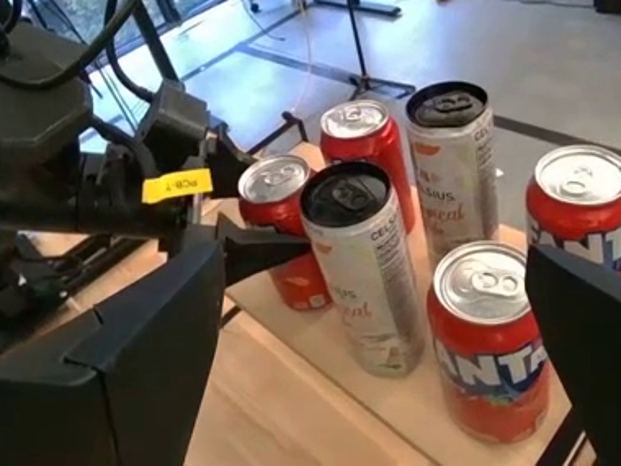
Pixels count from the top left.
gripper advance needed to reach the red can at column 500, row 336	11.5 cm
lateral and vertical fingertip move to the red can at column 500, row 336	Right: 6.8 cm, then down: 10.9 cm
